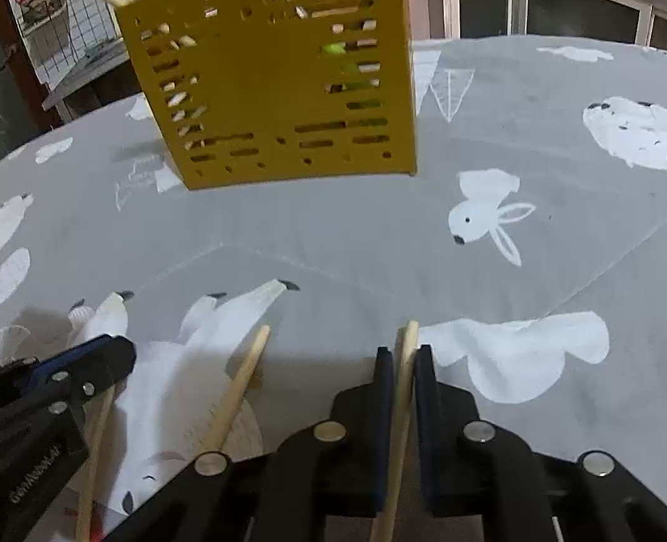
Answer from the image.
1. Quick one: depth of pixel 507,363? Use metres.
0.125 metres.
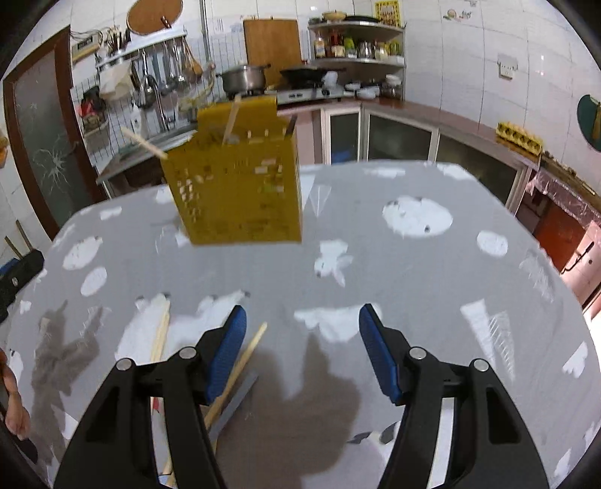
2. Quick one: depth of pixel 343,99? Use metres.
1.232 metres.
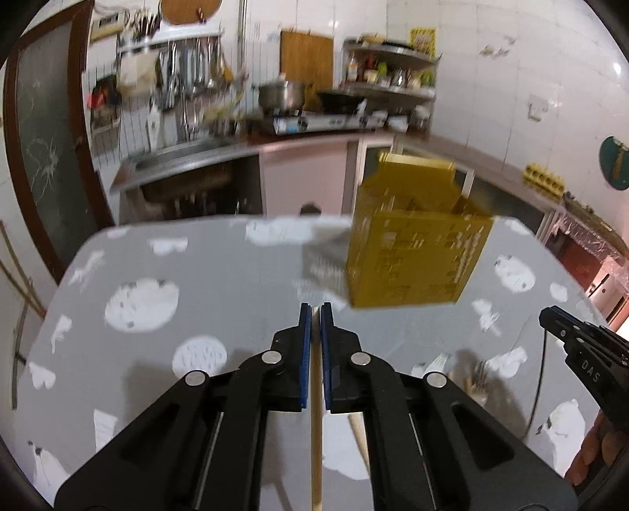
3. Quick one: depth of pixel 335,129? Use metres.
1.148 metres.
